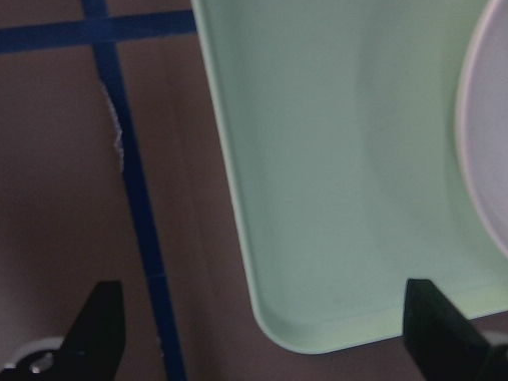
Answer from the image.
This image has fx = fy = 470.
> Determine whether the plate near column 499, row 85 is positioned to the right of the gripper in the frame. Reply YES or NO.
YES
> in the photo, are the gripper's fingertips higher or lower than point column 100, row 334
Higher.
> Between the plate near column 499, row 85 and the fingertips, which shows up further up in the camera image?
The plate near column 499, row 85.
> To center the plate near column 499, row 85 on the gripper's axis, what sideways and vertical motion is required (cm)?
Right: 11.8 cm / up: 6.8 cm.
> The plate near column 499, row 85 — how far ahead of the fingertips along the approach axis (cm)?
Roughly 8.7 cm.
